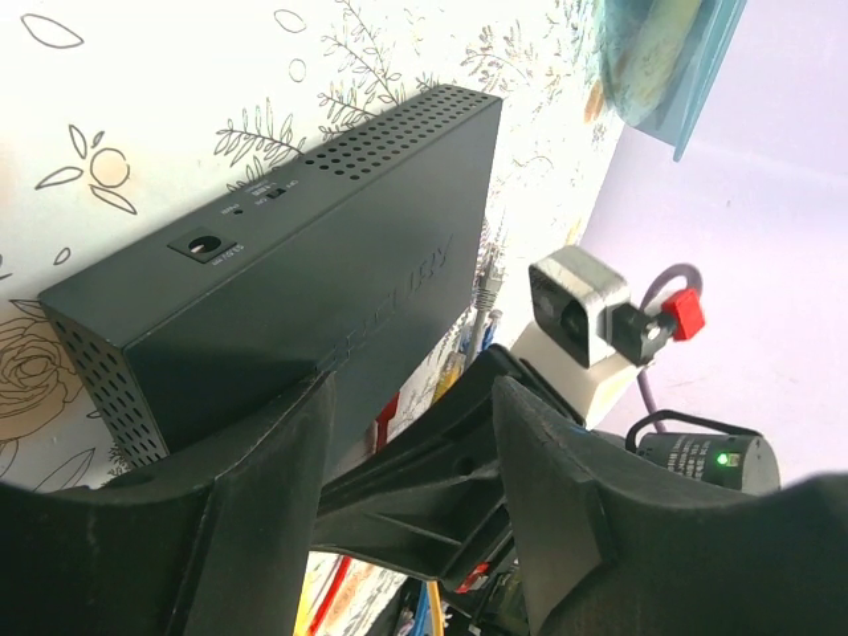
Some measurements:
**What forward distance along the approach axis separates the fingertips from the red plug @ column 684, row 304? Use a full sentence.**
The fingertips would draw even with the red plug @ column 684, row 304 after a forward move of 5.9cm.

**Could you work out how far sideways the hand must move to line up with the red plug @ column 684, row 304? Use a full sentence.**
The off-center distance of the red plug @ column 684, row 304 from the gripper centerline is 11.1cm to the right.

